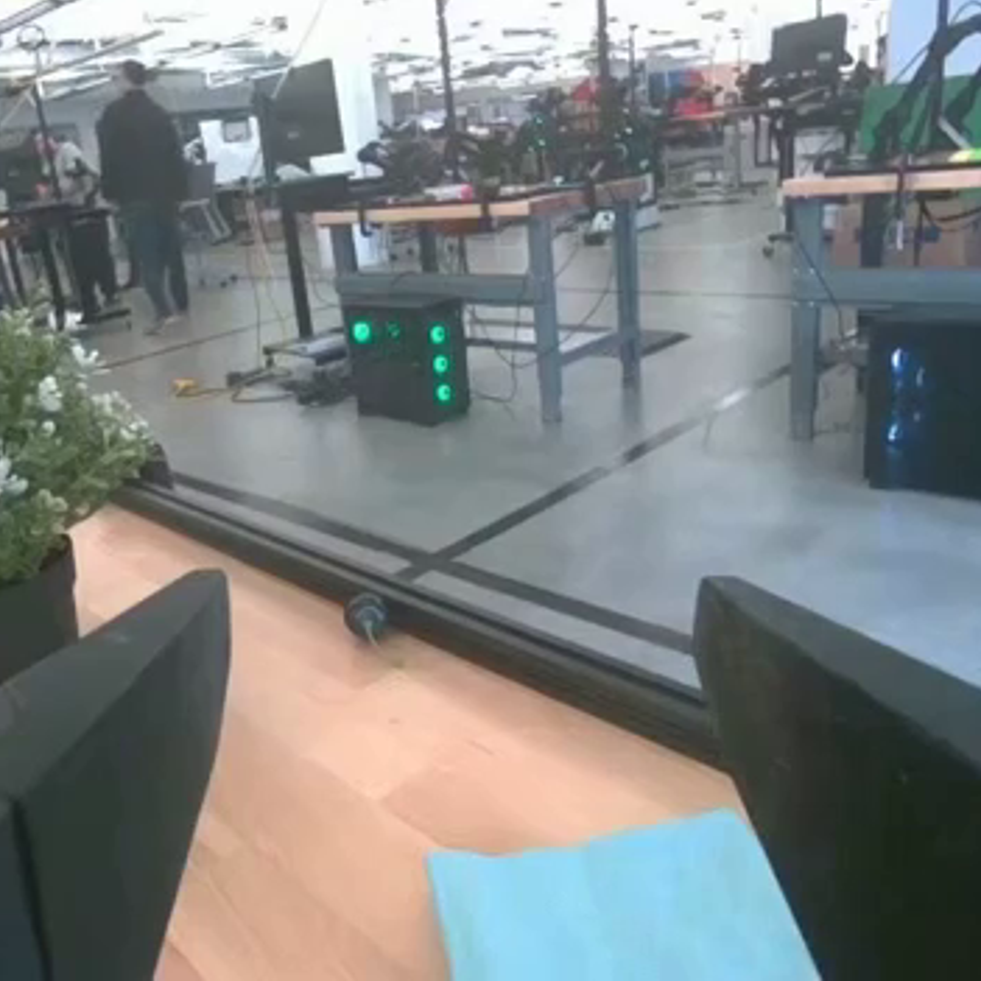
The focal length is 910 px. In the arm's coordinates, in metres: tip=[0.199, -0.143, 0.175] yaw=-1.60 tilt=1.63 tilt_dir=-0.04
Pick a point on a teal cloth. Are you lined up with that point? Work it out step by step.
Teal cloth: at (641, 906)
Going straight down, the gripper lands: below the picture
Error right in the picture ≈ 0.048 m
Error up in the picture ≈ 0.135 m
Picture right, in the arm's axes = (cos(yaw), sin(yaw)) = (cos(-1.60), sin(-1.60)) = (-0.029, -1.000)
Picture up, in the arm's axes = (-sin(yaw), cos(yaw)) = (1.000, -0.029)
Move = error right × picture right + error up × picture up = 0.048 × (-0.029, -1.000) + 0.135 × (1.000, -0.029) = (0.134, -0.052) m
Target = tip + move = (0.199, -0.143) + (0.134, -0.052) = (0.333, -0.195) m
Length of the move = √(0.134² + (-0.052)²) = 0.144 m
Lined up (within 0.02 m)? 0.144 ≥ 0.02, so no
